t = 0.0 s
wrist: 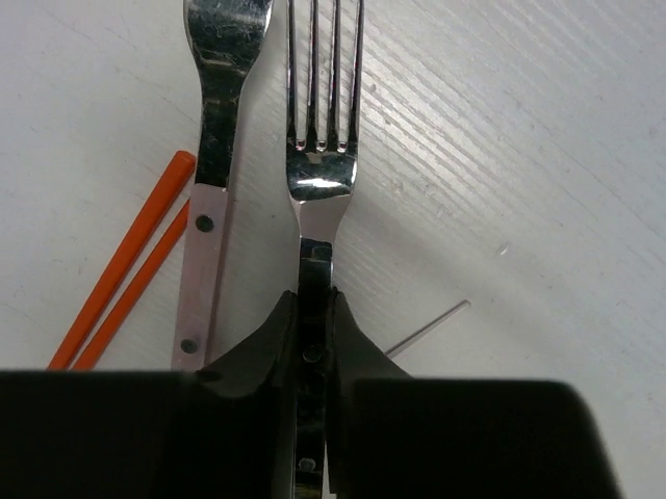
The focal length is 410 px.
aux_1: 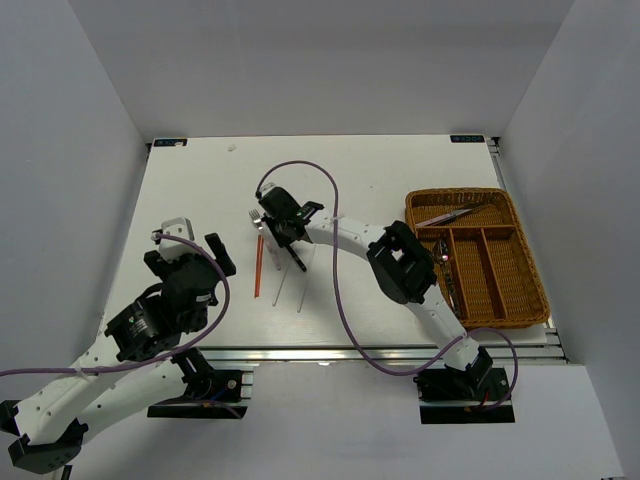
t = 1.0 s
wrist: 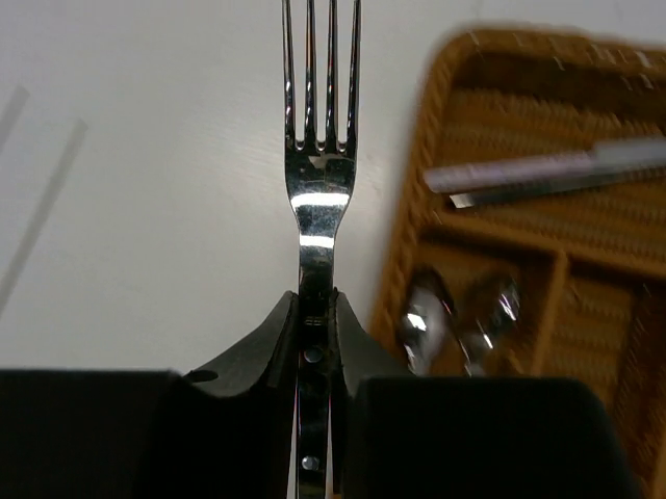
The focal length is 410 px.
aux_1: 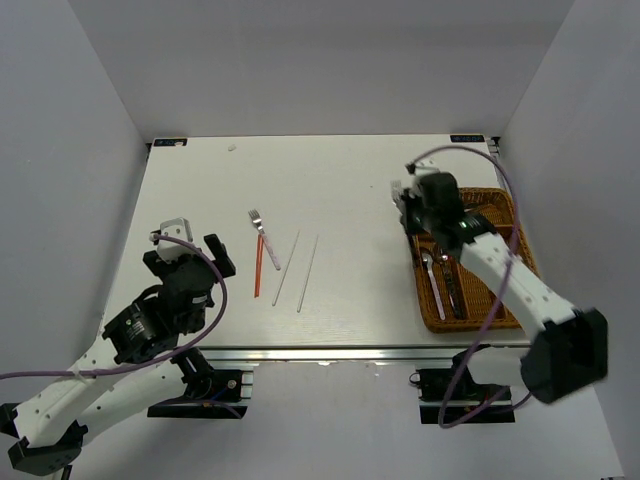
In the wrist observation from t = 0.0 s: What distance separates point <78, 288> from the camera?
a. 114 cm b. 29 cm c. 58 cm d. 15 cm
d.
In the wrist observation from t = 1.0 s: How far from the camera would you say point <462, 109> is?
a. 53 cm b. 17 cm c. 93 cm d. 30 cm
d.
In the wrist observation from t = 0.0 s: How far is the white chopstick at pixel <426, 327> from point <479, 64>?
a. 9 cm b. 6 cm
a.
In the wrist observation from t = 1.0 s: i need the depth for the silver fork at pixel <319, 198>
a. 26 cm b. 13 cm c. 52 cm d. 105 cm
b.
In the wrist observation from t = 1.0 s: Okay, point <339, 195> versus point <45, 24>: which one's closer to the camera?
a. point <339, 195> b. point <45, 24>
a.
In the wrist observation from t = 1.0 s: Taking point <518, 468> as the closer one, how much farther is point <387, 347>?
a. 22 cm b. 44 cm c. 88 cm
a.
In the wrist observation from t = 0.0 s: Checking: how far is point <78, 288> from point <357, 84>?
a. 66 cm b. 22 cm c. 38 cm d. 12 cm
d.
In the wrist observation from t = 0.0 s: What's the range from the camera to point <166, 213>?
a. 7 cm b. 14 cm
b.
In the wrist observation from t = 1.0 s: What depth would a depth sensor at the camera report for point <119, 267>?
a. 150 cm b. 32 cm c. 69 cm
b.
